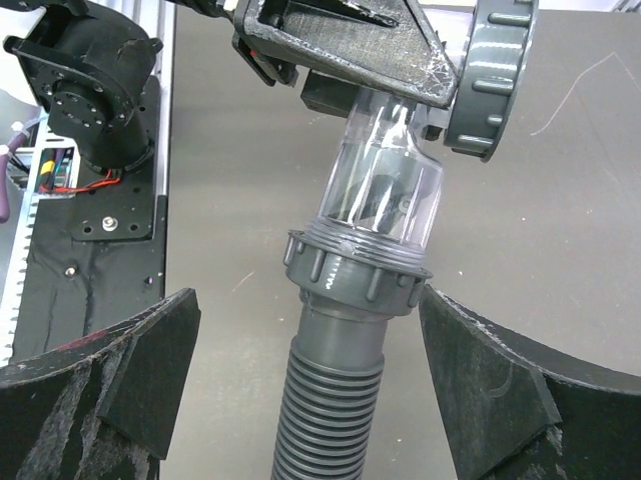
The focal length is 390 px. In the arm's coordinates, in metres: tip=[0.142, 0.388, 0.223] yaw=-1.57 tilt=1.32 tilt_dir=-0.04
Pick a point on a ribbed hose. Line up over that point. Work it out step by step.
Ribbed hose: pixel (328, 407)
Spot straight below the gripper: (303, 313)
Error right in the picture ≈ 0.013 m
Error up in the picture ≈ -0.038 m
Picture right, in the arm's axes = (cos(yaw), sin(yaw)) = (cos(-1.57), sin(-1.57)) = (0.001, -1.000)
Picture up, in the arm's axes = (-sin(yaw), cos(yaw)) = (1.000, 0.001)
Move = error right · picture right + error up · picture up = 0.013 · (0.001, -1.000) + (-0.038) · (1.000, 0.001) = (-0.038, -0.013) m
New position = tip + move = (0.142, 0.388) + (-0.038, -0.013) = (0.104, 0.375) m
Length of the move = √((-0.038)² + (-0.013)²) = 0.040 m
Lined up before moving (within 0.02 m)? 0.040 ≥ 0.02, so no
